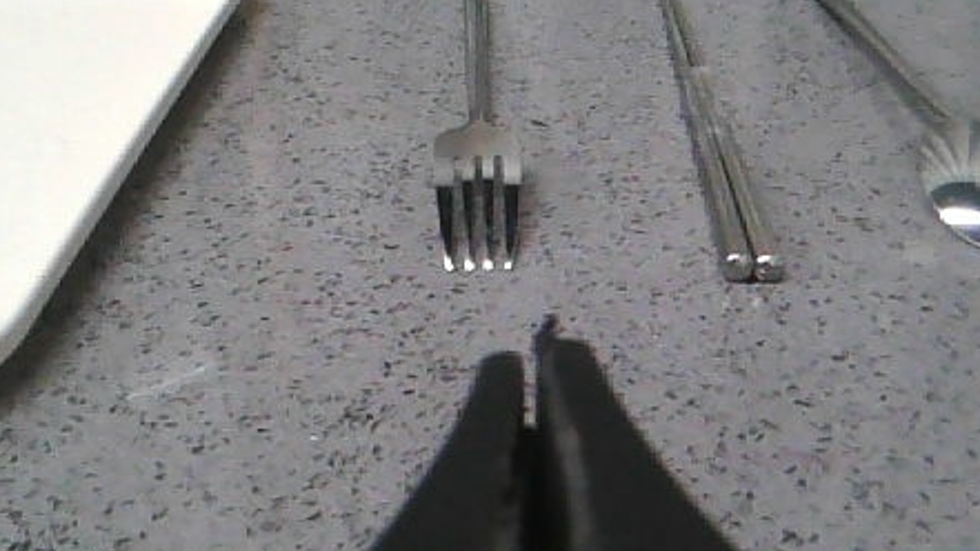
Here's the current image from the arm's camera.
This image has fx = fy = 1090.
TCP approach distance the fork near (476, 167):
17 cm
